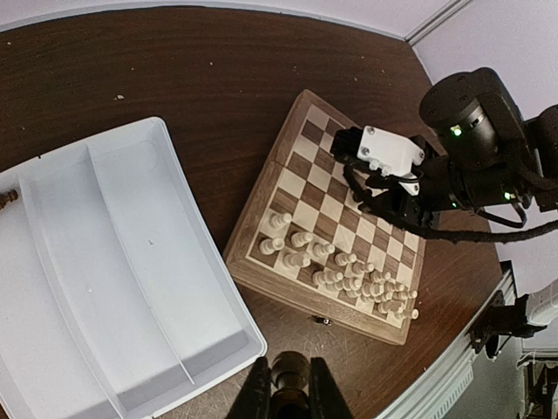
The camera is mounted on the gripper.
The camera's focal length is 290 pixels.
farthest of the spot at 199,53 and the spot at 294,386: the spot at 199,53
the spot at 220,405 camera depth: 272 mm
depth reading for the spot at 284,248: 328 mm
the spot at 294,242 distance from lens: 331 mm
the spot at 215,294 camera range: 301 mm
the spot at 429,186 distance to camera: 264 mm
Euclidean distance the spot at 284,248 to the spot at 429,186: 169 mm
